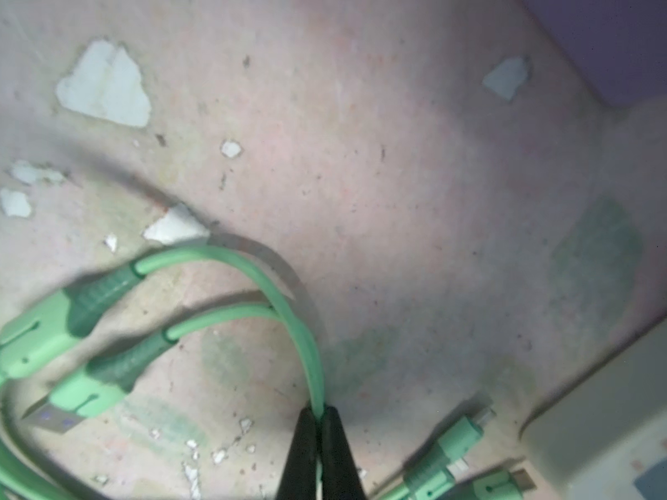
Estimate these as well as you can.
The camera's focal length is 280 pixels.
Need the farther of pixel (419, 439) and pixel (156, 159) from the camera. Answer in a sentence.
Given pixel (419, 439) and pixel (156, 159), the farther one from the lens is pixel (419, 439).
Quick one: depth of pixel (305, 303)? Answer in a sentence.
In camera coordinates, pixel (305, 303) has a depth of 3.3 in.
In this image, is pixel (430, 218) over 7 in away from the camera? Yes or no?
No
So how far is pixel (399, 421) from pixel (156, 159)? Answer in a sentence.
The distance separating pixel (399, 421) and pixel (156, 159) is roughly 4.3 in.
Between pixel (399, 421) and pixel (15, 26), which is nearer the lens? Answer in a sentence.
When pixel (15, 26) and pixel (399, 421) are compared by distance to the camera, the closer is pixel (15, 26).
